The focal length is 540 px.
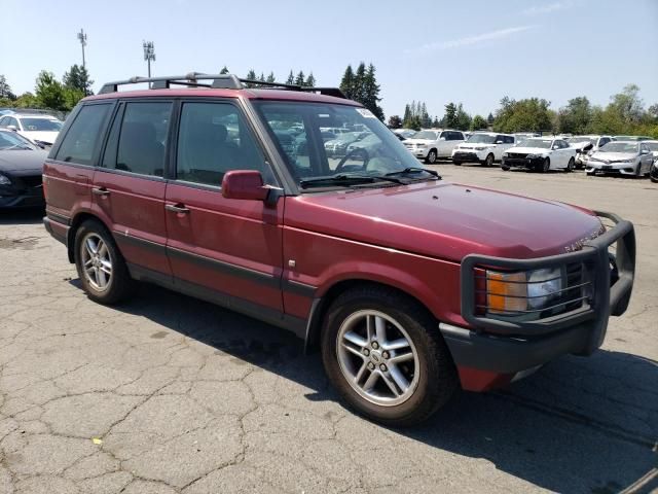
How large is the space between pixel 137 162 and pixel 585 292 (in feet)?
11.2

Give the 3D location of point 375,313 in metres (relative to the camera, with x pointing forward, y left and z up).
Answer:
(2.96, -0.26, -0.36)

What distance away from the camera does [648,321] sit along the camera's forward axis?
4824 millimetres

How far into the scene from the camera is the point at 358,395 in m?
3.14

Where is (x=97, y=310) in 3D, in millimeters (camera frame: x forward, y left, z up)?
(4840, 2075, -566)

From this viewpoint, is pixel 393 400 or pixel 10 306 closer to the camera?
pixel 393 400

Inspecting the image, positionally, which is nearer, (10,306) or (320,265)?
(320,265)

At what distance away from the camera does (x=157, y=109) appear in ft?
14.0

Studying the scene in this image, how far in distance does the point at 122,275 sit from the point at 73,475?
94.3 inches

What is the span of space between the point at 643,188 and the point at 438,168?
370 inches

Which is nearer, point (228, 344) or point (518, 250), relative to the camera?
point (518, 250)

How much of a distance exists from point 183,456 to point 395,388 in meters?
1.17

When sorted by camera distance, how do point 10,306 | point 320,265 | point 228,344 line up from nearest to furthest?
point 320,265 < point 228,344 < point 10,306

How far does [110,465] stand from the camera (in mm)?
2645

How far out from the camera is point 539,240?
2756mm

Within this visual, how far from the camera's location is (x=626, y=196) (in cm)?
1503

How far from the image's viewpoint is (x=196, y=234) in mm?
3848

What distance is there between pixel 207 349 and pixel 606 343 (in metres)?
3.15

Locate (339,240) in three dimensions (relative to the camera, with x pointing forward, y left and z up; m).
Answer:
(3.03, -0.06, 0.04)

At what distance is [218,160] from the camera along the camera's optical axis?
377 cm

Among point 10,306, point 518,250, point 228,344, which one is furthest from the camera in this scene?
point 10,306

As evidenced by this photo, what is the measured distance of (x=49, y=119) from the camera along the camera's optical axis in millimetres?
17047

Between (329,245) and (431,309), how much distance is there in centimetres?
71
